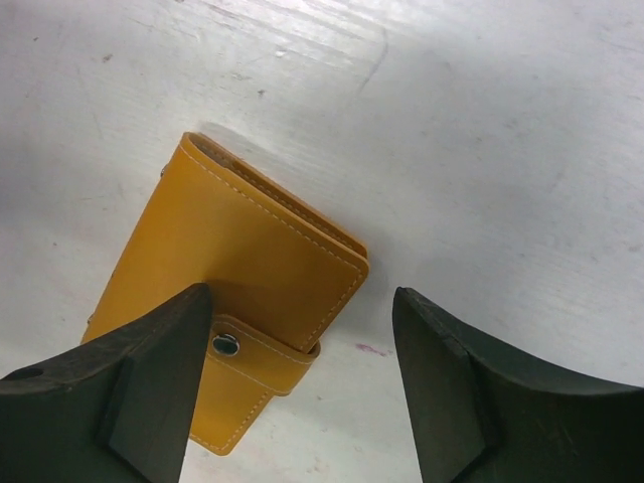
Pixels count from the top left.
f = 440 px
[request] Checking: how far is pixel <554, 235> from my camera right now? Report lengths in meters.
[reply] 0.15
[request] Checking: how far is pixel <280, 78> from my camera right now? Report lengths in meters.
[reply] 0.14
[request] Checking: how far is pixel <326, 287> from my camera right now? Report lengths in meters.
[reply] 0.14
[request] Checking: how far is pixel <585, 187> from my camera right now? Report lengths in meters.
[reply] 0.14
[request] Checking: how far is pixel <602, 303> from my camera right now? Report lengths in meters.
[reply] 0.15
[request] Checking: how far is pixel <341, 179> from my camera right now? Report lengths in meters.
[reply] 0.15
